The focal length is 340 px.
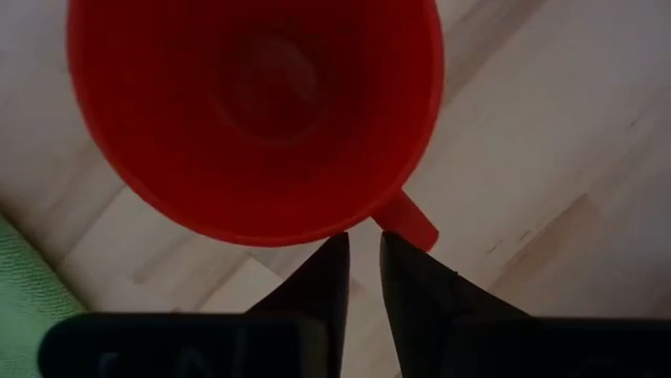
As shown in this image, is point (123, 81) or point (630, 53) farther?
point (630, 53)

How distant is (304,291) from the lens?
0.07m

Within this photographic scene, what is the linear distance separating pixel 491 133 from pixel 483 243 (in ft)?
0.23

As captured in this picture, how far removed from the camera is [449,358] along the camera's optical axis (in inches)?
2.31

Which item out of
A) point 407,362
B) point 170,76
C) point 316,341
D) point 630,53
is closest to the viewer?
point 316,341

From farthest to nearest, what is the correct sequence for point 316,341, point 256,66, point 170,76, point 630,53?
1. point 630,53
2. point 256,66
3. point 170,76
4. point 316,341

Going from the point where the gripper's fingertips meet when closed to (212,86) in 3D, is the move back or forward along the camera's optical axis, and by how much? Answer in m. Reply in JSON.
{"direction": "forward", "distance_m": 0.032}

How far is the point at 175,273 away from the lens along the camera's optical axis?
18.1 cm

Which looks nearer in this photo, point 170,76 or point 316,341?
point 316,341

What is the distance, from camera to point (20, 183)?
155 millimetres

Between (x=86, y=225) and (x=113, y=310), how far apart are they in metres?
0.05

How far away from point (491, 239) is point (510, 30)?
12.1 cm

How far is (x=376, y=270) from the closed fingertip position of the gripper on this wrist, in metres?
0.10

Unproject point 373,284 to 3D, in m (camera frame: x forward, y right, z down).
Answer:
(0.207, 0.022, 0.056)

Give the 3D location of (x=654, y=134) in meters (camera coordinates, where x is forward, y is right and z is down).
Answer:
(0.216, 0.204, -0.037)

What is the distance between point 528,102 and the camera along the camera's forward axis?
192mm

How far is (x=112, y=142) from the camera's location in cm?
8.1

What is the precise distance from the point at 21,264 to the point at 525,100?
27.1cm

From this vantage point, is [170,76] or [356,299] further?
[356,299]

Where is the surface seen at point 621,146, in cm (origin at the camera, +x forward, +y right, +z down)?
(21.4, 18.0, -2.9)

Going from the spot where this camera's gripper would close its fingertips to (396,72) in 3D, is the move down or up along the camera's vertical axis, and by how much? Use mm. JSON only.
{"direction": "up", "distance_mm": 53}

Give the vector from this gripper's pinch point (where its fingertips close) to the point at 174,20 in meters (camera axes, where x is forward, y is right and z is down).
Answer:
(0.002, -0.064, -0.076)

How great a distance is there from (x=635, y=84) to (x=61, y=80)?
0.31 metres

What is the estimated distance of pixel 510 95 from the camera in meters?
0.19

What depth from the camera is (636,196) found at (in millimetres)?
228

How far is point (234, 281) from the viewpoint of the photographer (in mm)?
189

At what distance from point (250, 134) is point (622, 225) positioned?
25.5cm
